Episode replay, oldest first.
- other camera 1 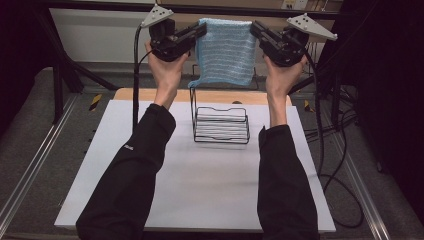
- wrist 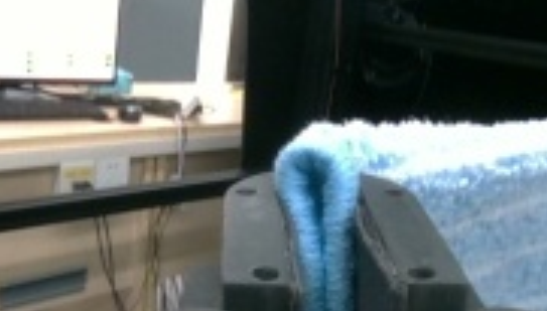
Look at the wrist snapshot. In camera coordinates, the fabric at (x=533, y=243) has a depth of 0.15 m.
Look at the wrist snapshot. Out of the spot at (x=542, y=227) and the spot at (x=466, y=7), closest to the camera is the spot at (x=542, y=227).
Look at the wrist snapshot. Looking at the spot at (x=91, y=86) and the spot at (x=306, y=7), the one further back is the spot at (x=91, y=86).
